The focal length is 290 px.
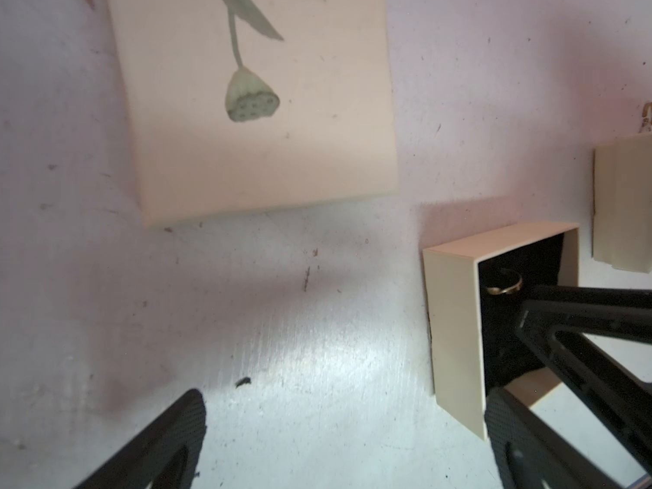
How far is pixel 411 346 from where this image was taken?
0.153 meters

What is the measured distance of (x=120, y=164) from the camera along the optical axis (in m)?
0.097

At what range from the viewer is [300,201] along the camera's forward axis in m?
0.099

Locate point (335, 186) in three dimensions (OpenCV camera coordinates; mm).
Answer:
(4, -19, 104)

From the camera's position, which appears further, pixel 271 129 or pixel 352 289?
pixel 352 289

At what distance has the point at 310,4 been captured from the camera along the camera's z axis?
94 millimetres

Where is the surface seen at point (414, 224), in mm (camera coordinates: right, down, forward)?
(46, -9, 145)

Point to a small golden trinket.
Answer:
(648, 115)

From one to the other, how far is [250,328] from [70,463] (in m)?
0.066

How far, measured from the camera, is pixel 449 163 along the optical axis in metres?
0.149

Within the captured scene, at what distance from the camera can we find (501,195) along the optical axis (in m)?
0.167

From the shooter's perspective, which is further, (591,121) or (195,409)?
(591,121)

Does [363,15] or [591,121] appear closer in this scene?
[363,15]

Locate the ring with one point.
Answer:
(504, 286)

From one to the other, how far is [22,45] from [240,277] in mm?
87

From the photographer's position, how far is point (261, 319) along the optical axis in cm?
12.0

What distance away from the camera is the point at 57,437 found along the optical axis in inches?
3.87

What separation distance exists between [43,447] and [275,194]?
0.341 ft

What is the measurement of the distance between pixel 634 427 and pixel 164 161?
18.4cm
